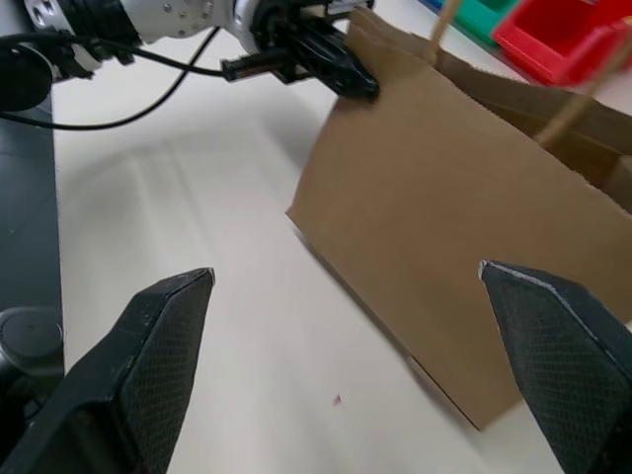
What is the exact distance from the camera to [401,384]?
25.3cm

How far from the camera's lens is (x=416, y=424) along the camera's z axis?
0.786 feet

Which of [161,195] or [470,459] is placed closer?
[470,459]

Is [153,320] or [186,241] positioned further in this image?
[186,241]

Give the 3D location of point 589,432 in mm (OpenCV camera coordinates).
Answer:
(46, 32, 64)

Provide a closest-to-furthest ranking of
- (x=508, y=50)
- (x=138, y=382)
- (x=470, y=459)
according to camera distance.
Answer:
(x=138, y=382) < (x=470, y=459) < (x=508, y=50)

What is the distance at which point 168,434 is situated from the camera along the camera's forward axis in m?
0.072

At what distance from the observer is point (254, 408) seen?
0.786ft

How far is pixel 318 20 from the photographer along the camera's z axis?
265mm

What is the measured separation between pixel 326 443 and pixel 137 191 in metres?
0.255

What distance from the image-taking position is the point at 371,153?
9.37 inches

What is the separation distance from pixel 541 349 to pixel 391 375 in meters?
0.192

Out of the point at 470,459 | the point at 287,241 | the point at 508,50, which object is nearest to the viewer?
the point at 470,459

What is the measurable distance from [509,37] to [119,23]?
1.849 ft

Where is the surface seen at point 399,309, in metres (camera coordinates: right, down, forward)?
(0.057, 0.047, 0.254)

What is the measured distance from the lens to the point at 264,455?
0.224 m

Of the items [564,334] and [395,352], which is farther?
[395,352]

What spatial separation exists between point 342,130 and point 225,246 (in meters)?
0.131

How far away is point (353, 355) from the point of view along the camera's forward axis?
0.865ft

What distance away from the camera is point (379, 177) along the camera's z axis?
9.29 inches

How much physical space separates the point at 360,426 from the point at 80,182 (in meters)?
0.306

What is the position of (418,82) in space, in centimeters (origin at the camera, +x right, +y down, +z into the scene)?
(5.7, -8.3, 20.8)
